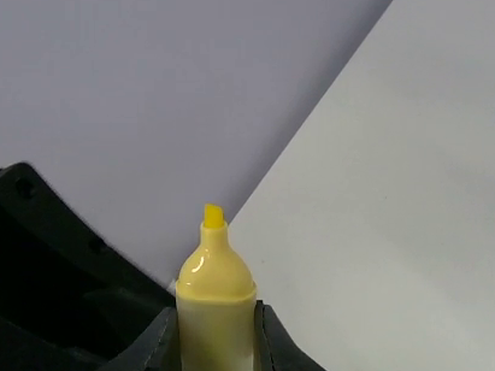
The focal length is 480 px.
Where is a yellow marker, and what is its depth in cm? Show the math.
Location: (216, 287)
Endpoints: (177, 308), (253, 310)
Size in the image = √((253 - 177)² + (310 - 308)²) = 76 px
Real size ≈ 2.2 cm
Distance = focal length · real size / size in the image = 480 · 2.2 / 76 = 13.9 cm
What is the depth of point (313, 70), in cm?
56.7
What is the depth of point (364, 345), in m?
0.402
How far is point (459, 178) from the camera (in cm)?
39.0
